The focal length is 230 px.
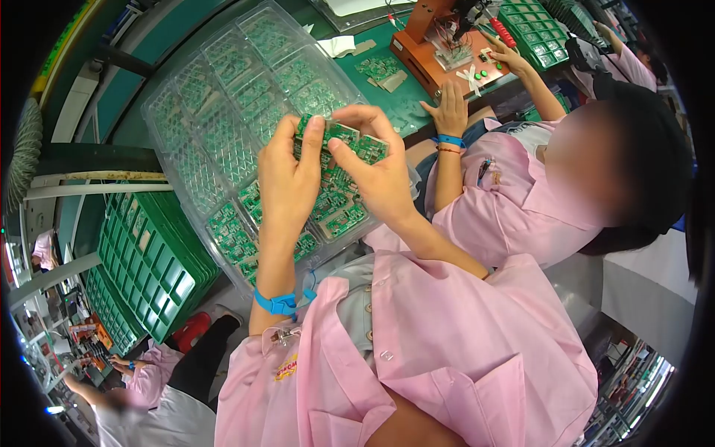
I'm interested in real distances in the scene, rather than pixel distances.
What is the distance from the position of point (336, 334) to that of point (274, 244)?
100 mm

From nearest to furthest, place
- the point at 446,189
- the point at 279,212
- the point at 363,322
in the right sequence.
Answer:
the point at 279,212 → the point at 363,322 → the point at 446,189

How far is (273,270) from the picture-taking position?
220mm

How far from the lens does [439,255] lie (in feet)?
0.801

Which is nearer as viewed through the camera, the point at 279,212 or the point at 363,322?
the point at 279,212

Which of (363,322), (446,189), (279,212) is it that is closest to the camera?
(279,212)

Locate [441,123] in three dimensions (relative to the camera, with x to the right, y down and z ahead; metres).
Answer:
(0.203, -0.248, 0.458)

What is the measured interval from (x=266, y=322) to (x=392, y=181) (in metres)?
0.227

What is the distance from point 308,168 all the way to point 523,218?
1.068 feet

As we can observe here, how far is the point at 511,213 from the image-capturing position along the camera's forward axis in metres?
0.308

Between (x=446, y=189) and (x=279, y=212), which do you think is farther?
(x=446, y=189)

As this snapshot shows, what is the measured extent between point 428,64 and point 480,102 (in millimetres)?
1033

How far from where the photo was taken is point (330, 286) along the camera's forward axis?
0.294 meters

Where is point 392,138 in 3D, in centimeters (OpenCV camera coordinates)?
(3.5, -8.2, 18.9)

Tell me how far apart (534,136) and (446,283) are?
0.446 metres

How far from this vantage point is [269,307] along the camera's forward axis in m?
0.243

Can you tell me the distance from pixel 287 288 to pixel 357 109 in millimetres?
198

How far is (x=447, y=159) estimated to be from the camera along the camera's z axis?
48.7 cm

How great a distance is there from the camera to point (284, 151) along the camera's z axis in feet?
0.572

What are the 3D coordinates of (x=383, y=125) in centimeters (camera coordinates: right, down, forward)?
(2.7, -9.2, 18.5)

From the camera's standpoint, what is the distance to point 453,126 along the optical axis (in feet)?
1.457

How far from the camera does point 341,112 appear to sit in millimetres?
174
